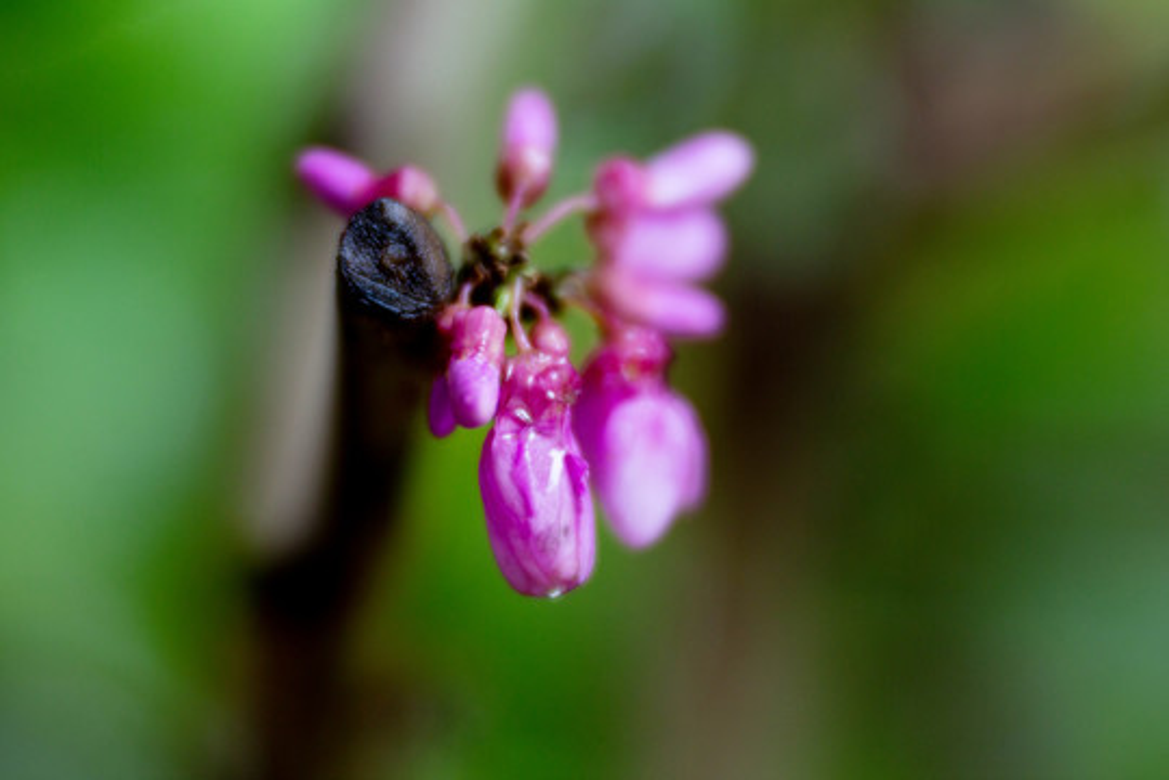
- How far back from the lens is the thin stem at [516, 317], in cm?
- 7 cm or so.
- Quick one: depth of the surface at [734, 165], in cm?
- 9 cm.
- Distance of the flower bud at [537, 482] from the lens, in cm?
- Around 7 cm.
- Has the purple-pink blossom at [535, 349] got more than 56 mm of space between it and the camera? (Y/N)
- Y
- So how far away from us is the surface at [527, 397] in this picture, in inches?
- Somewhere near 3 in.
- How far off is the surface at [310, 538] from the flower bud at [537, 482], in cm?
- Close to 3 cm.
